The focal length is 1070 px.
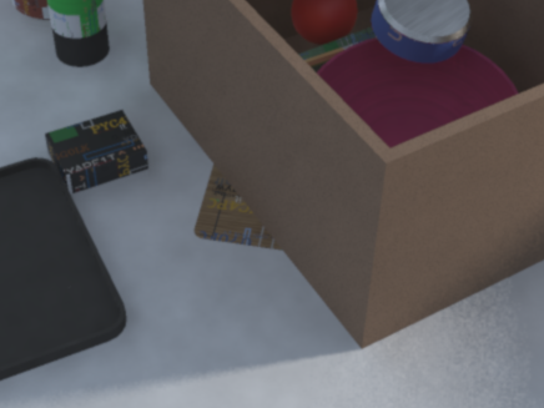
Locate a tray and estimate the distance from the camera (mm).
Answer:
(4,273), 959 mm

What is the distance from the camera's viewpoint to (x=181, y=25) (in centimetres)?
100.0

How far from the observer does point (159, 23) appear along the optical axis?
41.38 inches

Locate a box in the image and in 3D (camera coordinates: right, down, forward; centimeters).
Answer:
(96, 151), at (-17.0, -5.1, 103.5)

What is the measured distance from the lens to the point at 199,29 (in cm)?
96.6

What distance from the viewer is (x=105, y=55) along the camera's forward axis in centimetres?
117.4

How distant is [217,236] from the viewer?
0.998 m

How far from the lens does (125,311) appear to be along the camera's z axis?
92.0 centimetres

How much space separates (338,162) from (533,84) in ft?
1.051

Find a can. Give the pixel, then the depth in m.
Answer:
(421,18), 0.944 m

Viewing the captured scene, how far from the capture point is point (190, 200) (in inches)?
40.54

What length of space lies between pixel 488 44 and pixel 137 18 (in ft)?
1.305

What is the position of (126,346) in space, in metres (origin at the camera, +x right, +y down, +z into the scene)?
(-0.124, 0.121, 0.911)

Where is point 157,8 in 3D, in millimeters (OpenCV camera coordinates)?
(-111, -190, 1038)

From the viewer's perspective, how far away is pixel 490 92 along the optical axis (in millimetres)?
975
